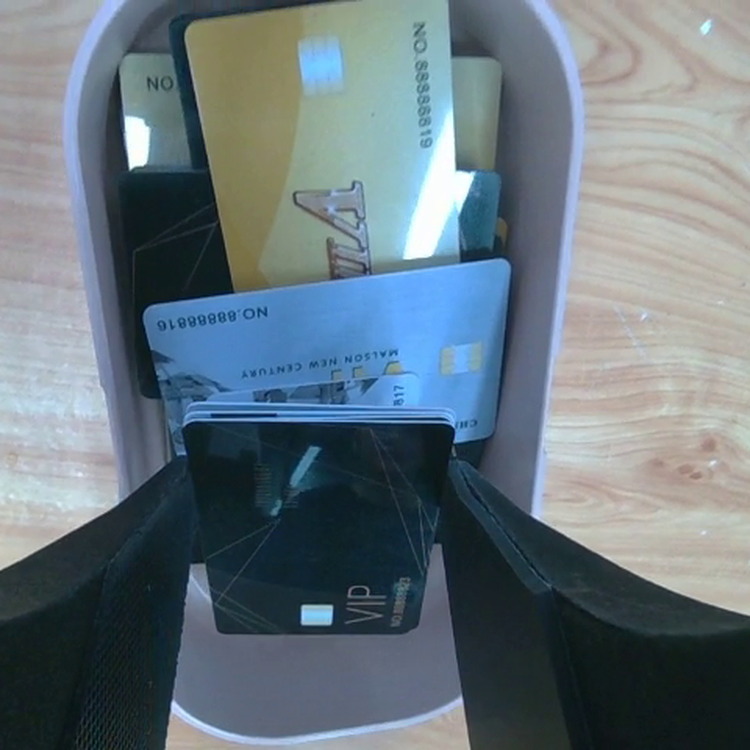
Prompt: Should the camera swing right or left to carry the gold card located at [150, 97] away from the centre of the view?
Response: Right.

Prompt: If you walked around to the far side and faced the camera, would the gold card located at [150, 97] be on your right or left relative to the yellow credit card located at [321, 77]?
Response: Right.

